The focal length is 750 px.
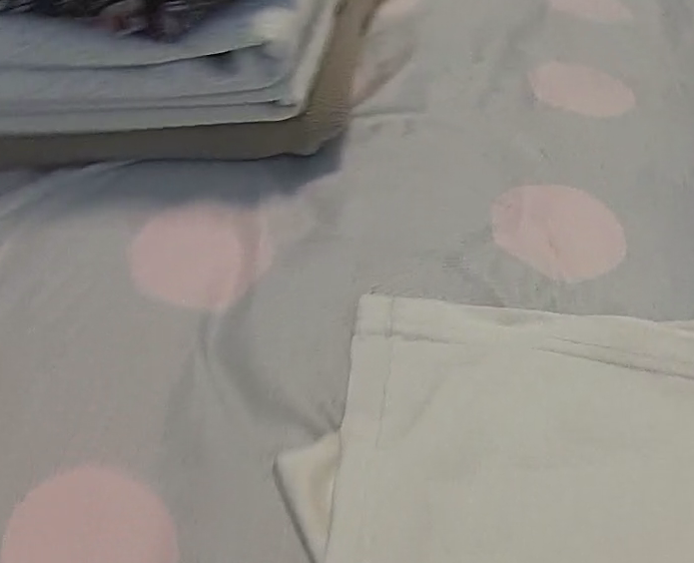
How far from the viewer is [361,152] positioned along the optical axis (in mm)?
404

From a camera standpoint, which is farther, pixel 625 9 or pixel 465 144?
pixel 625 9

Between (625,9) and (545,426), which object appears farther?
(625,9)

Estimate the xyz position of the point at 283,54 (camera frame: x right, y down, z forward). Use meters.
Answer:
(-0.032, -0.101, 0.323)

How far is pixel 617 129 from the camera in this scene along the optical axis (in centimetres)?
44.7

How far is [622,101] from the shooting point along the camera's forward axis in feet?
1.543

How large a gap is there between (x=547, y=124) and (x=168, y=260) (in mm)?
239

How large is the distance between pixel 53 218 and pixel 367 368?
184 mm

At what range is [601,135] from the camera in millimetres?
439

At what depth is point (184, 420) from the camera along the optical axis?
29.0 centimetres

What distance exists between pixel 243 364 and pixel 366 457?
0.067 m

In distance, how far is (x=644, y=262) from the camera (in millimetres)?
366

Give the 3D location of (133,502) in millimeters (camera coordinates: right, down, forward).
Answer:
(-83, 78, 266)

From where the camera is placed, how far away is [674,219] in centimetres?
39.3

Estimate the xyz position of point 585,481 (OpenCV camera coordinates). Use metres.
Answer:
(0.093, 0.078, 0.275)

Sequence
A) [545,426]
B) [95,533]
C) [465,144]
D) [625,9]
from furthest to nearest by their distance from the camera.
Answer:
[625,9] > [465,144] > [545,426] > [95,533]

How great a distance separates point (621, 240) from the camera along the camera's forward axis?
1.232 ft

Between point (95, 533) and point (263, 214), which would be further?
point (263, 214)

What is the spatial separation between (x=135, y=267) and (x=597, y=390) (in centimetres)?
21.7

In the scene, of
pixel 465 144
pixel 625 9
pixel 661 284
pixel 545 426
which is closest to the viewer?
pixel 545 426

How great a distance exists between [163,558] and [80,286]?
0.454 feet

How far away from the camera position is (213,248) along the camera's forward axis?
0.352 metres

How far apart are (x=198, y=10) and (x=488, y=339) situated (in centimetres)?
19.2
